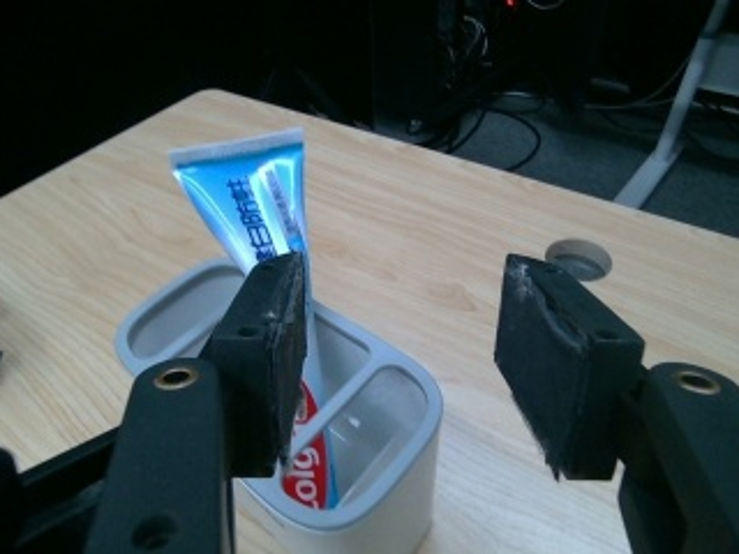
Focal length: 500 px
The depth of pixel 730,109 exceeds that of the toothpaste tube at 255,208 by 150.0cm.
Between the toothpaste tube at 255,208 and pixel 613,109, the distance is 190.9cm.
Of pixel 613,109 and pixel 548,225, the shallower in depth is pixel 548,225.
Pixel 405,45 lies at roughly 162.1cm from the camera.
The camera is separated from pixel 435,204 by 46.1cm.
